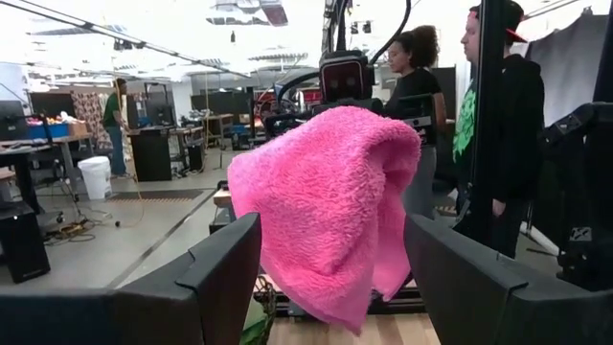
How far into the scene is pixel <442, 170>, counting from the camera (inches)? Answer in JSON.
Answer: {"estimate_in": 118.9}
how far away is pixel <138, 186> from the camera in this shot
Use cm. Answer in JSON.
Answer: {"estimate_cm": 541.5}
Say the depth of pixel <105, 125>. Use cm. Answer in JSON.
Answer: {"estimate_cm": 517.1}
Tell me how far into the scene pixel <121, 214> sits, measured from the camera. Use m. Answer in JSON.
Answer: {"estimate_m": 4.186}
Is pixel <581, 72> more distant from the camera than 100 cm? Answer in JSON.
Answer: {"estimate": true}
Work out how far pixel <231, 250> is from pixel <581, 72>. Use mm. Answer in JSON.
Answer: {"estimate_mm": 2921}
